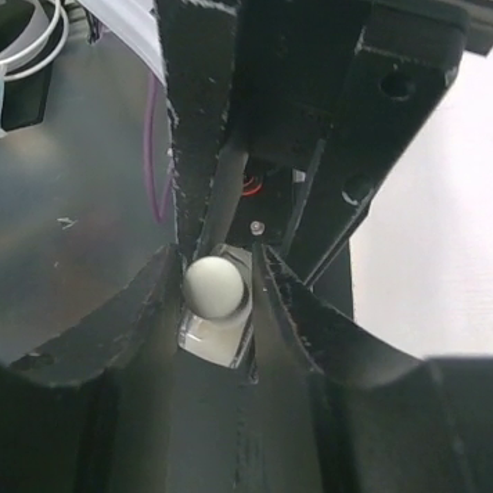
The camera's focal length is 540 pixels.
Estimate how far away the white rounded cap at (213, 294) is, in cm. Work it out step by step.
Actual size ~ 1.8 cm
Edges: (213, 256), (213, 319)
Size in the image = 319 - 256 = 63 px
Distance = focal length * actual size / size in the image = 540 * 1.8 / 63 = 15.4 cm
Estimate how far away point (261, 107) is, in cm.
16.4
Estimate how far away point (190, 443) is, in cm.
44.9
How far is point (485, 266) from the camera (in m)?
0.438
